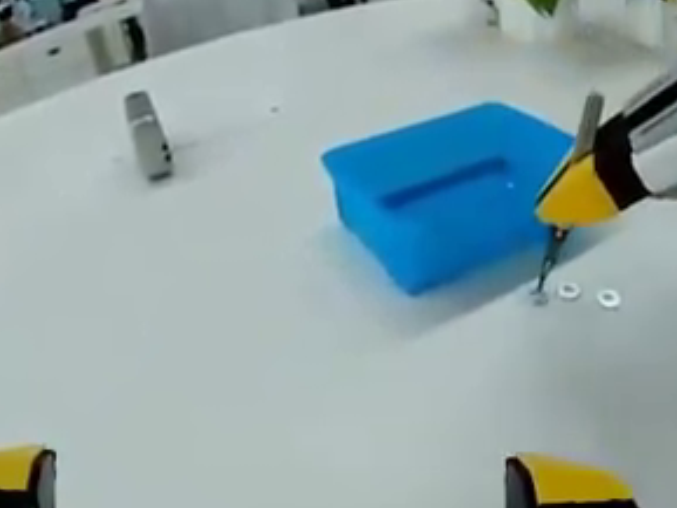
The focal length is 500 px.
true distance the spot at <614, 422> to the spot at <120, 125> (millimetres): 685
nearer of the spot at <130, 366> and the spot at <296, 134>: spot at <130, 366>
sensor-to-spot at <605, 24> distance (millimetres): 778
